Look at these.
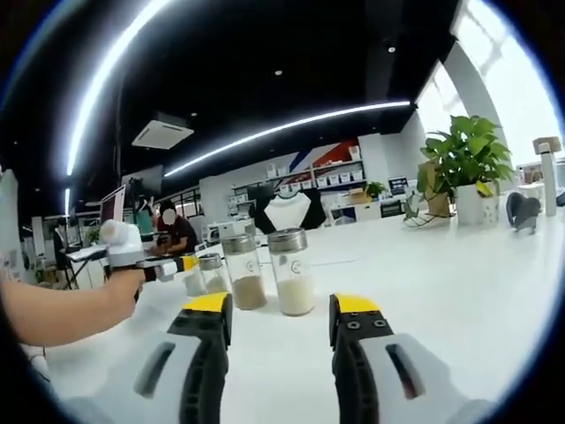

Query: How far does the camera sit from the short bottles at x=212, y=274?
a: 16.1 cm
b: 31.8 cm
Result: b
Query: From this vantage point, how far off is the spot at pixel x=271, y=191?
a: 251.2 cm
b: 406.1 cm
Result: b
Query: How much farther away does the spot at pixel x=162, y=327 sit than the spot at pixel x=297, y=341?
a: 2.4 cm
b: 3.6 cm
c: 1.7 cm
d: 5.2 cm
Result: b
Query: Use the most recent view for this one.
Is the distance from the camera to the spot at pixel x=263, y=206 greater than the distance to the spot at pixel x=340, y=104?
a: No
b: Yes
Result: a
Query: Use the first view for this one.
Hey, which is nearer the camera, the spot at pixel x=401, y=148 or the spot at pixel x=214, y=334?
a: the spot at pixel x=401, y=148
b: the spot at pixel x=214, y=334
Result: b
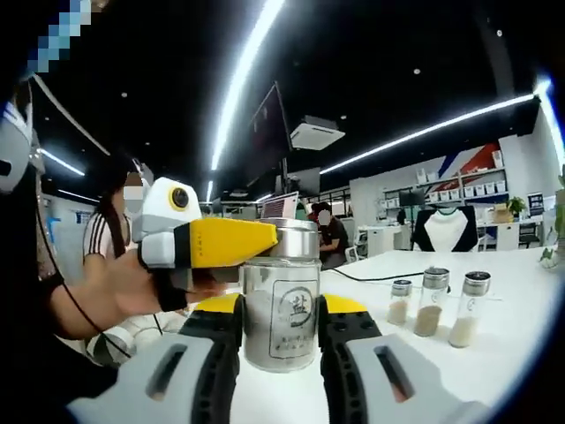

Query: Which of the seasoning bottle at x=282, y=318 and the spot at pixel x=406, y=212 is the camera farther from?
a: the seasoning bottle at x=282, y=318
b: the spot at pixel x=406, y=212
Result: b
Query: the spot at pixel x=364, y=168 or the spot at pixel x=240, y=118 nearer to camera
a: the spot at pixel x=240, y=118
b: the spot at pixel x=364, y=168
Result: a
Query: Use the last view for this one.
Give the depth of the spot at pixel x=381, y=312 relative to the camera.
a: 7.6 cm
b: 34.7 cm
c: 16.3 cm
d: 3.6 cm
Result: b
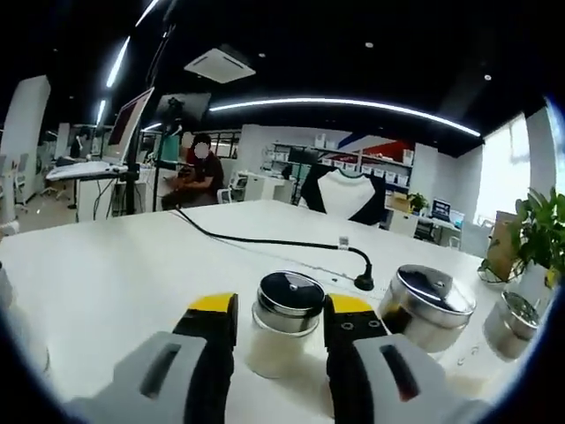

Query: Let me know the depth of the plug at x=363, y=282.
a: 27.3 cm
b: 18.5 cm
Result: a
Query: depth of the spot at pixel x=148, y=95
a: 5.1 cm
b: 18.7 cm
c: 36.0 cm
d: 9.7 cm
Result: c
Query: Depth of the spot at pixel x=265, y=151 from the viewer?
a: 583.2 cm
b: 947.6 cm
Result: a
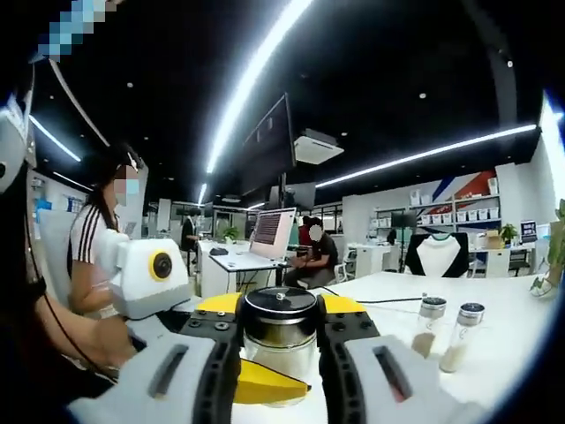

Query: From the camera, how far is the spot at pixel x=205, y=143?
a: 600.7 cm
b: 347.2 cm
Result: b
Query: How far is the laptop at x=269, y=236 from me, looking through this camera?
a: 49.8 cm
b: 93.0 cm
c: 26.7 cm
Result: b
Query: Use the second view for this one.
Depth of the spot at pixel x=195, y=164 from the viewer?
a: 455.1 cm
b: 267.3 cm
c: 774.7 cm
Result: a
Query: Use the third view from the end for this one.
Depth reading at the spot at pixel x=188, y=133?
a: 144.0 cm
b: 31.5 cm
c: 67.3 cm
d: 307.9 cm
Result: d
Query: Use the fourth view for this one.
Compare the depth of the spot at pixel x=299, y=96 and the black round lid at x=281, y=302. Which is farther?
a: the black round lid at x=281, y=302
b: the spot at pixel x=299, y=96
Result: b
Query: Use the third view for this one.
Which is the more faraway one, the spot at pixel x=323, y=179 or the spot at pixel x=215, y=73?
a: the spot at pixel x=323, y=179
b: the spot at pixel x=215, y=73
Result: b
